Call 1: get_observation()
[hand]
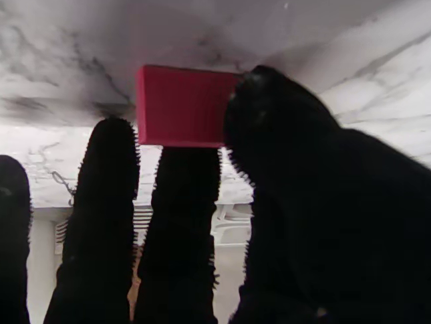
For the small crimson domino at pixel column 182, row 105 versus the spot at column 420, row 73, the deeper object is the spot at column 420, row 73.
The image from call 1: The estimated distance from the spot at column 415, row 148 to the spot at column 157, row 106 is 9 inches.
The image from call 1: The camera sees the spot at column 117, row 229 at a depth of 4 inches.
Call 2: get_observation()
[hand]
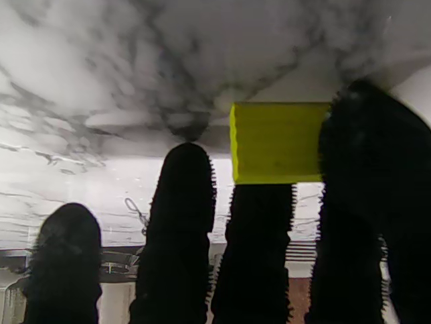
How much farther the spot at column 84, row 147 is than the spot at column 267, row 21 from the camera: 2 inches.
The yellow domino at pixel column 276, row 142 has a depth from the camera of 4 inches.
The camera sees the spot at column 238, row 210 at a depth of 4 inches.
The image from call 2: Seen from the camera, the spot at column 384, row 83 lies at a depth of 3 inches.
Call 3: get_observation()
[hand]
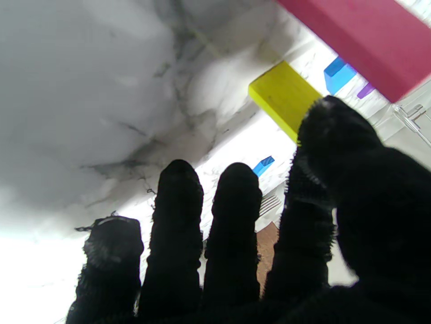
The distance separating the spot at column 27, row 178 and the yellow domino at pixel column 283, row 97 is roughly 4 inches.
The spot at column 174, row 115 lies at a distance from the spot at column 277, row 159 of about 9 inches.
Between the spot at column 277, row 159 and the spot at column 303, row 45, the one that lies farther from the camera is the spot at column 277, row 159.
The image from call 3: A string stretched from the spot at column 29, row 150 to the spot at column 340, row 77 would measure 7 inches.
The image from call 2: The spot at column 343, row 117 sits 3 inches from the camera.
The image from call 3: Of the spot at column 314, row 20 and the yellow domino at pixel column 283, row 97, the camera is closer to the spot at column 314, row 20.
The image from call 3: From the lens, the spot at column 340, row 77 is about 6 inches away.
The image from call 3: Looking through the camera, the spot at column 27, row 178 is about 3 inches away.
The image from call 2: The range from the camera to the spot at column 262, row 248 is 4 inches.
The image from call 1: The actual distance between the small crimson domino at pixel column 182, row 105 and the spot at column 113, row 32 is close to 1 inch.
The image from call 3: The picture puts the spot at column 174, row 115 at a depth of 3 inches.
